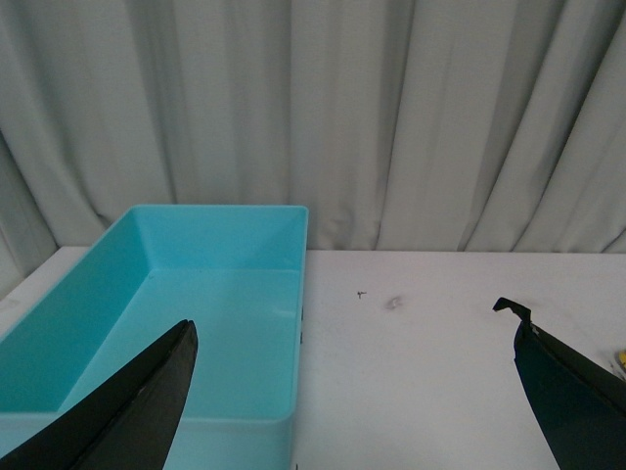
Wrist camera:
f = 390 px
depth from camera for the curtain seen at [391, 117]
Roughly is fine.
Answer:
Approx. 19 in
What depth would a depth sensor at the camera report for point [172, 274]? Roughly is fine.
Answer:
Approx. 22 in
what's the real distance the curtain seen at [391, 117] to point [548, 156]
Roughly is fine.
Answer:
Approx. 8 in
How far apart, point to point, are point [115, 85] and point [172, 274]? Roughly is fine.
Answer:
Approx. 10 in
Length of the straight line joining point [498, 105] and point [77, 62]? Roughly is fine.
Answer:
Approx. 19 in
